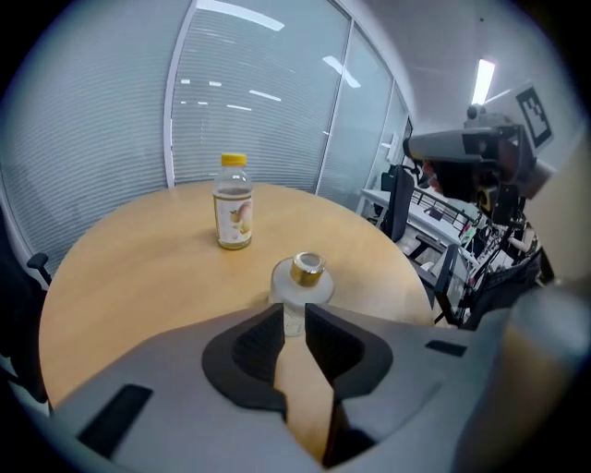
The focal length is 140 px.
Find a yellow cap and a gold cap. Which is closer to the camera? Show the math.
Yellow cap: pixel (228, 160), depth ≈ 18.5 cm
Gold cap: pixel (307, 272), depth ≈ 11.5 cm
Comparison: 11.5 < 18.5
Closer: gold cap
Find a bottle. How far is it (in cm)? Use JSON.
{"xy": [233, 185], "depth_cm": 20.5}
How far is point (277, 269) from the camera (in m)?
0.137
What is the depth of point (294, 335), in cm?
14.6
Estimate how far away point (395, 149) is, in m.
2.012
